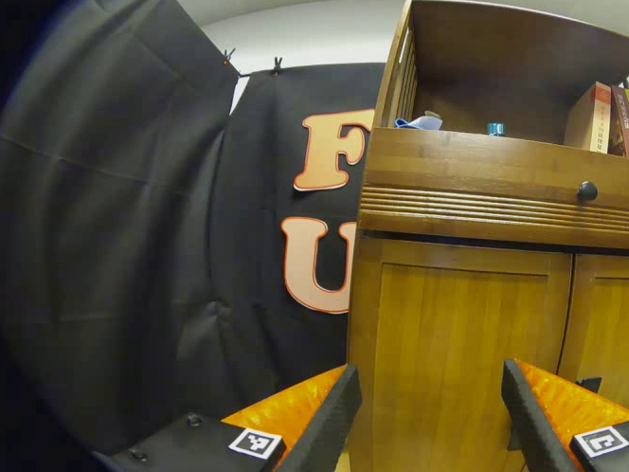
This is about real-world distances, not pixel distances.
Going straight from pixel (422, 212) to pixel (385, 194) covers 5.4 centimeters.
The distance between the lens and pixel (422, 212) is 34.1 centimeters.
The direct distance between pixel (514, 247) and pixel (173, 301) works out to 90.4 centimeters.
The straight-line distance between pixel (347, 158) and pixel (383, 301) is 72.4 centimeters.
Out of pixel (383, 301) and pixel (347, 158), closest to the camera is pixel (383, 301).
The depth of pixel (341, 172) is 97.5 centimeters.
The camera is separated from pixel (385, 194) by 36.2 centimeters.
The nearer to the camera, of pixel (173, 301) and pixel (514, 247), is pixel (514, 247).
